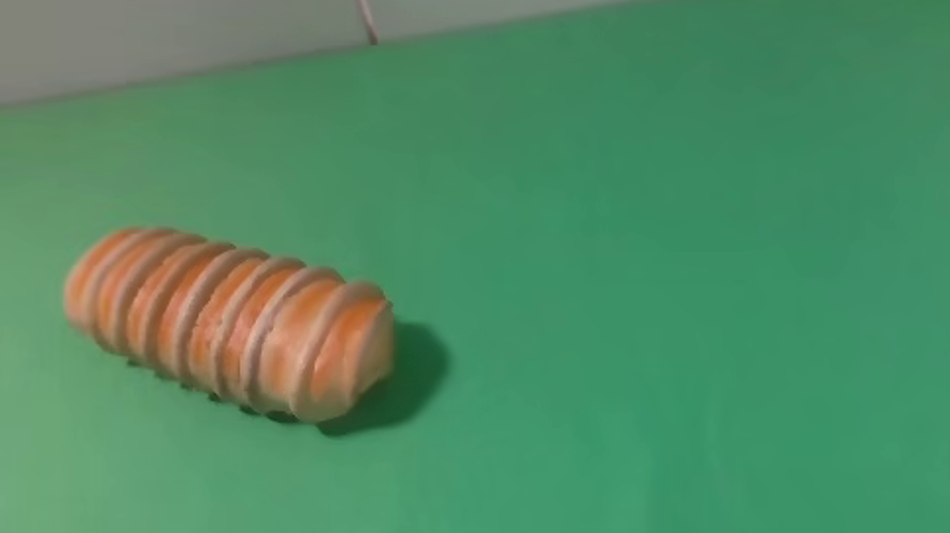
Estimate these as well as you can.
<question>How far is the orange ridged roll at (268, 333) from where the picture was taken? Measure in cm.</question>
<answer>From the lens, the orange ridged roll at (268, 333) is about 44.3 cm away.</answer>
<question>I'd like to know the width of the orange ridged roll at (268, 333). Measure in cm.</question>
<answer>A grasp on the orange ridged roll at (268, 333) requires a jaw opening of about 5.9 cm.</answer>
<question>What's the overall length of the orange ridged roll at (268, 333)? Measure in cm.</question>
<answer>The object referred to as the orange ridged roll at (268, 333) is roughly 13.8 cm long.</answer>
